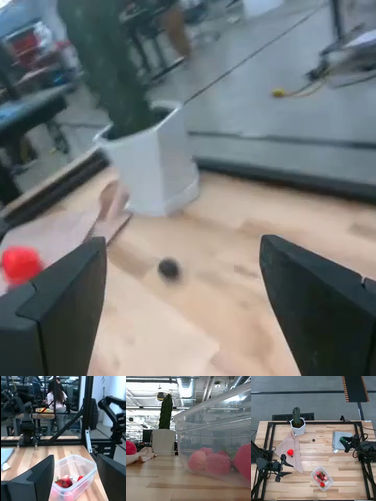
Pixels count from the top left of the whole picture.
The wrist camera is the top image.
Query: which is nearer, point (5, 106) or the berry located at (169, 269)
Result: berry located at (169, 269)
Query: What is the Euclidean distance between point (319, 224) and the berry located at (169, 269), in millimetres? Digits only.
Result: 183
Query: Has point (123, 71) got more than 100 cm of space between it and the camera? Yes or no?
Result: No
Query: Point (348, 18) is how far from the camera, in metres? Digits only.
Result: 3.799
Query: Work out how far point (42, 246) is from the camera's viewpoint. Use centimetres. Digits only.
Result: 57.0
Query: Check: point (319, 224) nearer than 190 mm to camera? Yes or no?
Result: No
